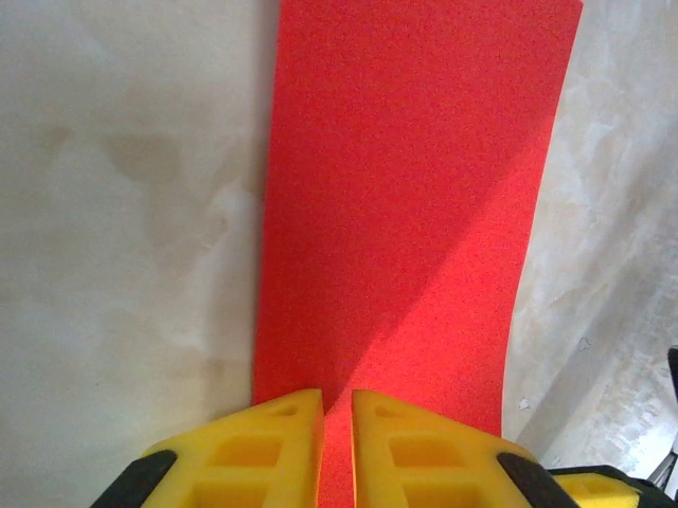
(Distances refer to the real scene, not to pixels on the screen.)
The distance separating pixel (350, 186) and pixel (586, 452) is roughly 27.2 centimetres.
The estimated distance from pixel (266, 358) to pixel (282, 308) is 1.0 centimetres.
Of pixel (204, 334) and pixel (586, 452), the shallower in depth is pixel (204, 334).
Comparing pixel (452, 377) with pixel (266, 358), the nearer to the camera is pixel (266, 358).
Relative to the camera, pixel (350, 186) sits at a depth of 8.4 centimetres.
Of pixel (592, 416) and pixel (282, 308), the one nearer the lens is pixel (282, 308).
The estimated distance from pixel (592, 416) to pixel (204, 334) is 26.0 centimetres.
